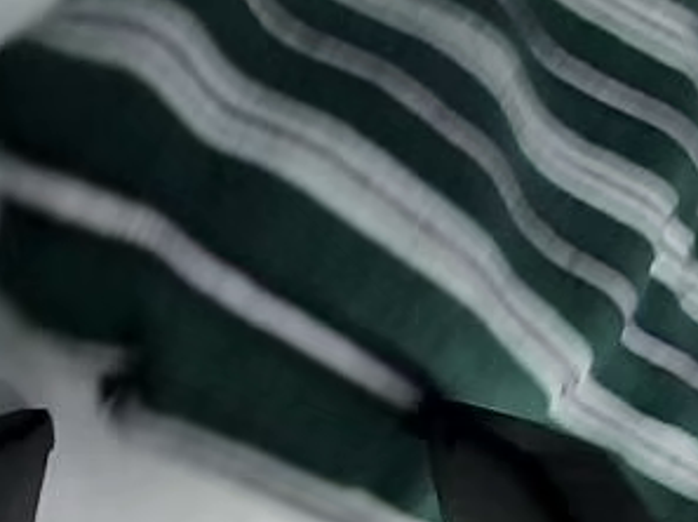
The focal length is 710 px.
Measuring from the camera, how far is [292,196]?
0.102 metres

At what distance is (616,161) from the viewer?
0.148 metres

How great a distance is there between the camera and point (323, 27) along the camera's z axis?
11.3 centimetres

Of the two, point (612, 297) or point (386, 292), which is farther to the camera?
point (612, 297)

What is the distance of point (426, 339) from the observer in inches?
4.21

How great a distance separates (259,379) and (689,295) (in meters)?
0.103

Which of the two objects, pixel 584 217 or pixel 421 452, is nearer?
pixel 421 452

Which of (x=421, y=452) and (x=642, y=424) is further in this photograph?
(x=642, y=424)

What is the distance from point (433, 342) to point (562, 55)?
0.205 feet

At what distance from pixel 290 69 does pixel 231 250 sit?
0.031m

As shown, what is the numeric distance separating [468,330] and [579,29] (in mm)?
63

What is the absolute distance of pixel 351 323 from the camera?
10.1 cm

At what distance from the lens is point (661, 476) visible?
145mm

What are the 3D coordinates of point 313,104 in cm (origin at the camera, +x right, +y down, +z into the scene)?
(-0.6, -2.3, 11.0)

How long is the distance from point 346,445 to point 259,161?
1.67 inches

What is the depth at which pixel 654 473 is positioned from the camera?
0.473 feet

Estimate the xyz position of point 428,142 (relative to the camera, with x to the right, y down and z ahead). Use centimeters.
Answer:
(1.2, -1.8, 11.8)

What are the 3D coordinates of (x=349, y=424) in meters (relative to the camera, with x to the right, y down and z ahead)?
(0.000, 0.023, 0.101)

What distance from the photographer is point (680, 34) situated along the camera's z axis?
0.500ft

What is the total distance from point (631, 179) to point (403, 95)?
5.7 centimetres

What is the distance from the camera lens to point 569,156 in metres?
0.143
